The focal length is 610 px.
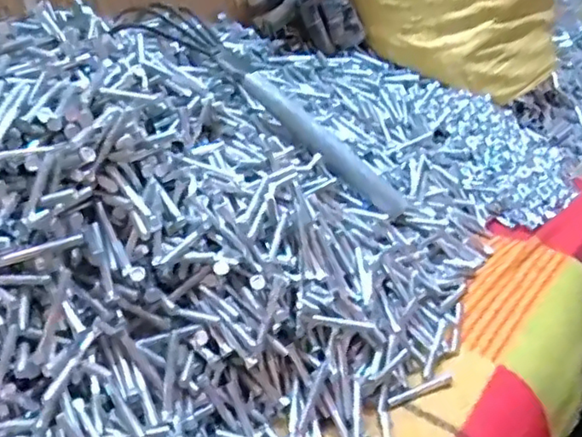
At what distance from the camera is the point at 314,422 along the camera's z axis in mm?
437

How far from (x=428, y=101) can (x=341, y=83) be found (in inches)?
4.31

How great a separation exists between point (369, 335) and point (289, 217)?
4.29 inches

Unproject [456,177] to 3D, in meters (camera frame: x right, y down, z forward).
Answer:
(0.185, -0.046, 0.685)

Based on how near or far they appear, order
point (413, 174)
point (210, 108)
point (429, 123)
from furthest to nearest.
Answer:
point (429, 123) → point (413, 174) → point (210, 108)

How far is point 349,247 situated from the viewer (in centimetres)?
50.7

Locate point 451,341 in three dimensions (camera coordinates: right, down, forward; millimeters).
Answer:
(134, 103, 513)

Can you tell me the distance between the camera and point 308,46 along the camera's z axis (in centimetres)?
81.7

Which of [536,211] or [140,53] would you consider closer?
[140,53]

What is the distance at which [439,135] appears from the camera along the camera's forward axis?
721mm

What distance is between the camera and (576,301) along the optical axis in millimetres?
580

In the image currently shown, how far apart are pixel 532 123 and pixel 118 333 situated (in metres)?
0.64

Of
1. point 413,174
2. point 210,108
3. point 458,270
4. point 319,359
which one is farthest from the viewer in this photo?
point 413,174

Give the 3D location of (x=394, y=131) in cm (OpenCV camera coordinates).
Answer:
(11.8, -10.0, 70.0)

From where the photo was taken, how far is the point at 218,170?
18.89 inches

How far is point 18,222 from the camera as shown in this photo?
1.251 feet

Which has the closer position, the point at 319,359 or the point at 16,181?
the point at 16,181

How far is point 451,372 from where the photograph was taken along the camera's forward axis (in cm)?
48.3

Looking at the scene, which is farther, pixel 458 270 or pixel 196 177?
pixel 458 270

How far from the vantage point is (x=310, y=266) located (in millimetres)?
467

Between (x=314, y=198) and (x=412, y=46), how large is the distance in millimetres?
348

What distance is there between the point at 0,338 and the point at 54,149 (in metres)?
0.12

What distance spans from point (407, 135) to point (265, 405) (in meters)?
0.37
